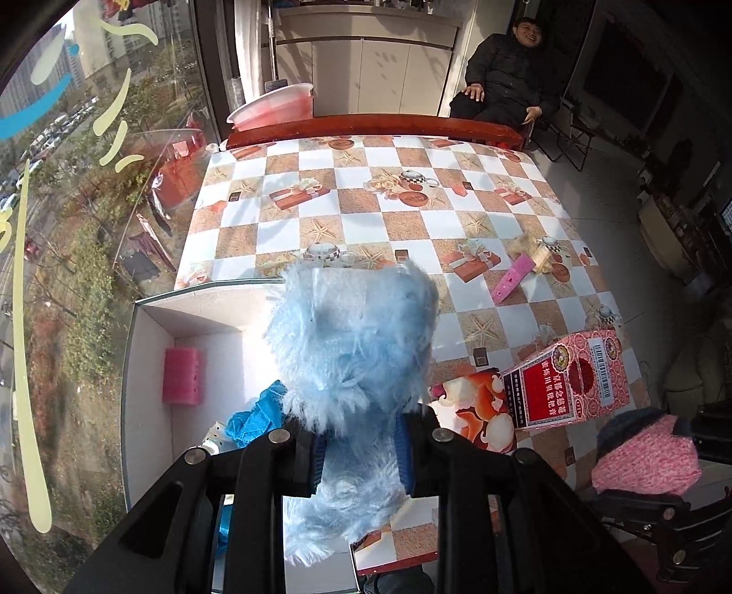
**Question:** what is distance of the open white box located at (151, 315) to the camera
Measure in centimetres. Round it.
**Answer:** Close to 26 cm.

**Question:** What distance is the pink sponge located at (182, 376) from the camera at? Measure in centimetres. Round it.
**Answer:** The depth is 28 cm.

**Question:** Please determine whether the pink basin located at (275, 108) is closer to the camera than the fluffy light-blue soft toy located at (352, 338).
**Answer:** No.

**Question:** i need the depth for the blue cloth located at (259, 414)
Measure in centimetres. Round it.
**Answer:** It's roughly 22 cm from the lens.

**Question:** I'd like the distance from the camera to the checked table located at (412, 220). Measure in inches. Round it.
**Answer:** 17 in or so.

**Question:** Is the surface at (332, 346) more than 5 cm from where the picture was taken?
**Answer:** Yes.

